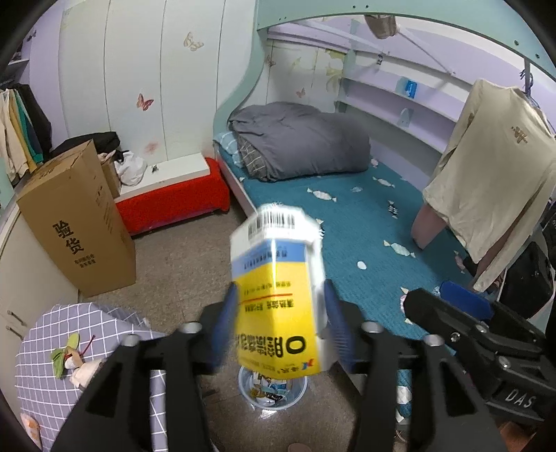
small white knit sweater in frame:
N
the spot at (198, 250) depth estimate:
133.6 cm
can see the yellow carton:
Y
